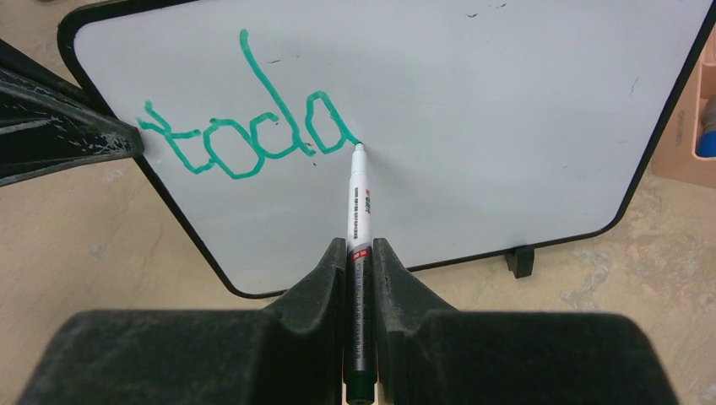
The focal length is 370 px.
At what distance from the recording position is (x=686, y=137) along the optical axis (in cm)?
28.3

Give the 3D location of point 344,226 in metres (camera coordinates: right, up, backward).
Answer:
(-0.014, -0.012, -0.243)

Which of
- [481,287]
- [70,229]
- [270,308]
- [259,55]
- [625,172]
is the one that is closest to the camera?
[270,308]

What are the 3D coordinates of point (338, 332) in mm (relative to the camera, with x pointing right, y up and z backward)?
(-6, -28, -83)

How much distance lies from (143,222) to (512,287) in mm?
324

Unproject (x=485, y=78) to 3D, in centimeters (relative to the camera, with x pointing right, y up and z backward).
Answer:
(6.0, 6.5, -18.3)

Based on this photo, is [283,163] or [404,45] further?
[283,163]

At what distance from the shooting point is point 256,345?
0.110 feet

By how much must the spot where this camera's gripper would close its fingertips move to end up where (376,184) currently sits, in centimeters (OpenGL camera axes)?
(0.8, 3.0, -7.2)

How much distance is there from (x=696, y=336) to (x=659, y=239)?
78mm

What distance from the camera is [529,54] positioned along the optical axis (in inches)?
6.97

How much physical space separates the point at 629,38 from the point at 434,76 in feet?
0.32

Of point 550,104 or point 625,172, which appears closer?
point 550,104

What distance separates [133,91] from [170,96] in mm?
16

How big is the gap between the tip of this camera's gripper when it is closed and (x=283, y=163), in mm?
82

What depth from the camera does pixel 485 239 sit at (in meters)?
0.27

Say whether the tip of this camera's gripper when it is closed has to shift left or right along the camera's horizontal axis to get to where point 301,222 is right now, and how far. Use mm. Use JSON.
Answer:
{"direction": "left", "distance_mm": 39}

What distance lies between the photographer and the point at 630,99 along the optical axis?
20.0 cm

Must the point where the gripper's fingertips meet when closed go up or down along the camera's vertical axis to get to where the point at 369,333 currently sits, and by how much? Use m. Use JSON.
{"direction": "down", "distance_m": 0.020}

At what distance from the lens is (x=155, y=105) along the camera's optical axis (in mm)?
175

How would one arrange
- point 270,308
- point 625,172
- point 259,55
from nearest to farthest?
point 270,308 < point 259,55 < point 625,172

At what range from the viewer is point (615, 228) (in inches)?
12.05

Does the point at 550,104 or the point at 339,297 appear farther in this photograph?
the point at 550,104

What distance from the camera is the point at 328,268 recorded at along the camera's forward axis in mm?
107

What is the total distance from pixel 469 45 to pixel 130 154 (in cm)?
17.4

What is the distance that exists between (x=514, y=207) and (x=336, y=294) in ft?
0.62

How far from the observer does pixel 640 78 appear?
192mm
